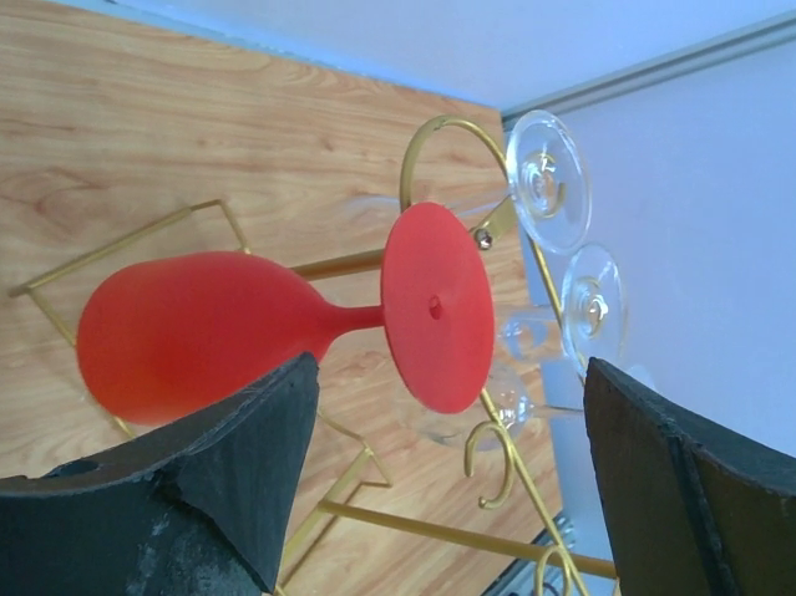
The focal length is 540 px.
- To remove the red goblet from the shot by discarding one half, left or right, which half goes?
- Left
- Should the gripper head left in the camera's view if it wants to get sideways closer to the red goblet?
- Yes
